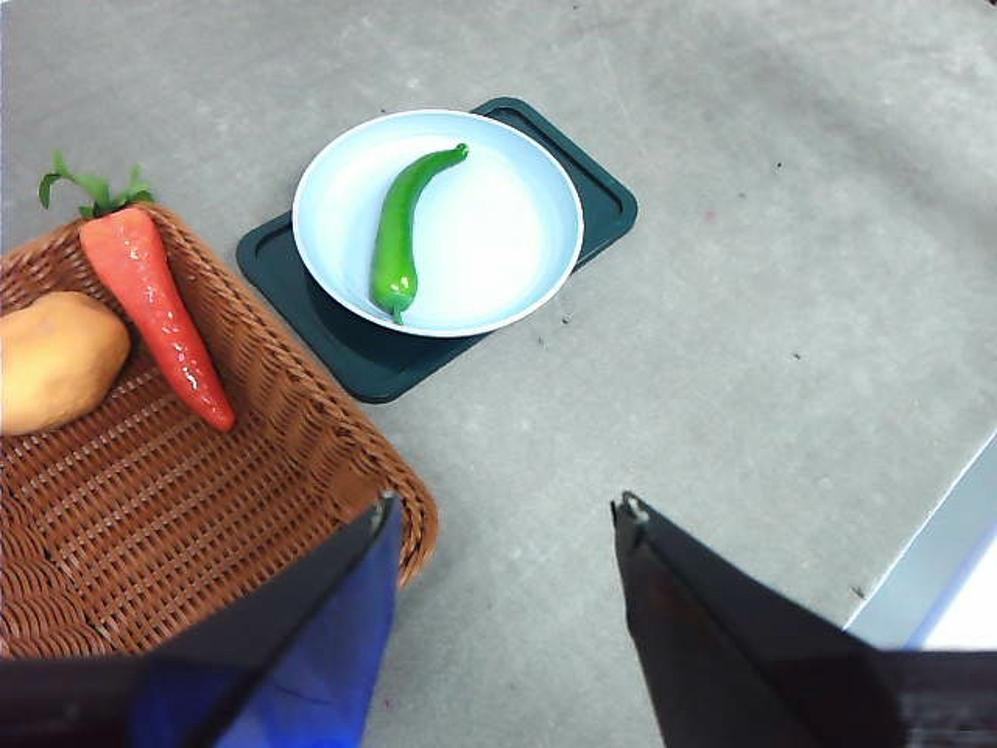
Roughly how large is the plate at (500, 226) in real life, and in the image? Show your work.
Actual size: about 19.7 cm
Edge pixels: (293, 222), (583, 222)
Apparent size = 583 - 293 = 290 px
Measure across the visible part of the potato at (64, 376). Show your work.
Actual size: about 7.2 cm
Edge pixels: (64, 292), (64, 423)
Apparent size = 423 - 292 = 131 px
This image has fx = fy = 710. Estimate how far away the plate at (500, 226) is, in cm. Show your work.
Depth = focal length * actual size / apparent size = 710 * 19.7 / 290 = 48.2 cm
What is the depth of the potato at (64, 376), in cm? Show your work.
Depth = focal length * actual size / apparent size = 710 * 7.2 / 131 = 39.0 cm
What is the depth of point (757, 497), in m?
0.445
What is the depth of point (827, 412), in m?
0.480
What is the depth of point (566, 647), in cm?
39.3
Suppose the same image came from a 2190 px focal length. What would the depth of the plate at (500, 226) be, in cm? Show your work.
Depth = focal length * actual size / apparent size = 2190 * 19.7 / 290 = 148.8 cm
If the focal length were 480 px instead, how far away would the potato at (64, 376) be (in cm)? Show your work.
Depth = focal length * actual size / apparent size = 480 * 7.2 / 131 = 26.4 cm
